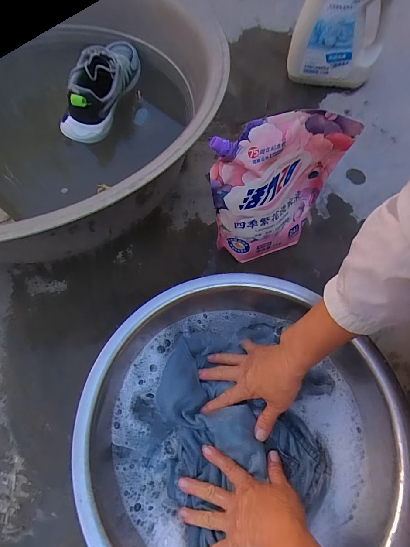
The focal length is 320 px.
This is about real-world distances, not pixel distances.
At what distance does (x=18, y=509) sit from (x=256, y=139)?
60.0 cm

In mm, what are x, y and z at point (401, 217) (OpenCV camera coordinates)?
(161, -46, 261)

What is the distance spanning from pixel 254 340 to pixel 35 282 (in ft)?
1.373

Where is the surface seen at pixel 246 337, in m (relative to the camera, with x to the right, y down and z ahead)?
(0.065, 0.100, 0.498)

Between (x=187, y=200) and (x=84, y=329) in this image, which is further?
(x=187, y=200)

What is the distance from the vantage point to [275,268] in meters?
0.620

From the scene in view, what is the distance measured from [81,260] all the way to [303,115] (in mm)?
455

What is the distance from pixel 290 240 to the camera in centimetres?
61.3

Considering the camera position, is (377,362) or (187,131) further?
(187,131)

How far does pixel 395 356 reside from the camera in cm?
53.3

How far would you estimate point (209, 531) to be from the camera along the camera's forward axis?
1.217 feet

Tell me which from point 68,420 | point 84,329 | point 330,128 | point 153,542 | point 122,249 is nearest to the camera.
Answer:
point 153,542

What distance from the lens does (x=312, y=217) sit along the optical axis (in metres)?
0.665

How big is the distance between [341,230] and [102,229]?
46.1 cm

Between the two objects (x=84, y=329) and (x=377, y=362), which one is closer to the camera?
(x=377, y=362)

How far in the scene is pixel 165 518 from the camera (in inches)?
14.85

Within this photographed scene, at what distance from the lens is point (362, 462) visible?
40.5 cm

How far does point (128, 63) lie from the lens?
698mm

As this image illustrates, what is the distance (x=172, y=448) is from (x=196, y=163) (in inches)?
22.58

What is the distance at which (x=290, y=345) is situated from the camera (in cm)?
37.7

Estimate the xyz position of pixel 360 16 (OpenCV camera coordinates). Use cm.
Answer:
(34.3, -56.8, 70.4)

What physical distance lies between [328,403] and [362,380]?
6.7 centimetres

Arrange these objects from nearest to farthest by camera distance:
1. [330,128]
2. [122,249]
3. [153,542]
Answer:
[153,542], [330,128], [122,249]
